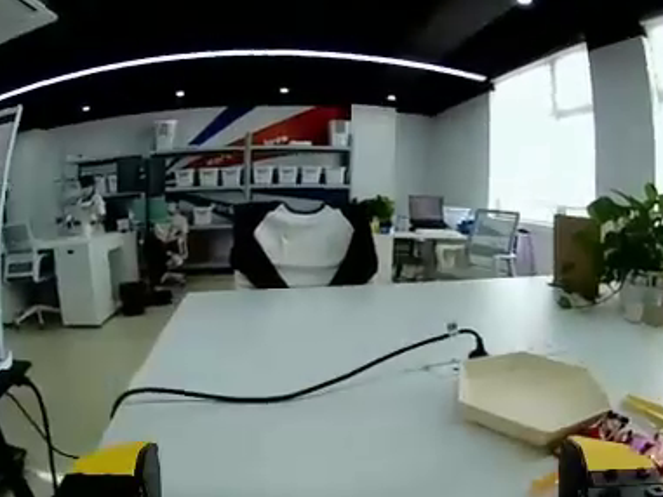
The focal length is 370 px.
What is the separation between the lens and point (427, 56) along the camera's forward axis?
11.817 feet

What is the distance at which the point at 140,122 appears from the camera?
4544mm

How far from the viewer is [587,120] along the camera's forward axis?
2.45 metres

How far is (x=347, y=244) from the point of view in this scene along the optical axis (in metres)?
1.18

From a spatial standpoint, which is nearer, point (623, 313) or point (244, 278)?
point (623, 313)

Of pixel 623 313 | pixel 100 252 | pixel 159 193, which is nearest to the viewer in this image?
pixel 623 313

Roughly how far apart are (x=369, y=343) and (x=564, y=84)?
339.1cm

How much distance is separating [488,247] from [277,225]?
2114 mm

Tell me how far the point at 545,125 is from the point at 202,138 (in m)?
4.33

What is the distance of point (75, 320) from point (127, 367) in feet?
3.53

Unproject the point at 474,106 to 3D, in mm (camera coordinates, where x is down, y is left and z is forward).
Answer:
(-1853, -1771, 4185)

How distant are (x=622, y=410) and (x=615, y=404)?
0.02m

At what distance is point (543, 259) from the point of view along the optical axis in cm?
299.1

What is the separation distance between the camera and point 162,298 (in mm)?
3386

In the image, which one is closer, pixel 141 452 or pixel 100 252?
pixel 141 452

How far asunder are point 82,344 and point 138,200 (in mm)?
1689

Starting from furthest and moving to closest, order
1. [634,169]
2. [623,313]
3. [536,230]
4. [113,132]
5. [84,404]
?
[113,132] > [536,230] > [634,169] > [84,404] > [623,313]

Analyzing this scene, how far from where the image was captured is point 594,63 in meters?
2.19

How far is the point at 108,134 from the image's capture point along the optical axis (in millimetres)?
4430

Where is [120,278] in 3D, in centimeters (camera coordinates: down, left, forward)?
(25.1, 210.0, 320.4)

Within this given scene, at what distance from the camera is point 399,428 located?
37.0 cm

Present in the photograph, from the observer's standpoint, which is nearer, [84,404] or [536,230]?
[84,404]

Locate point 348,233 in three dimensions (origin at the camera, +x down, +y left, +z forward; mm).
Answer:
(-49, -56, 1197)
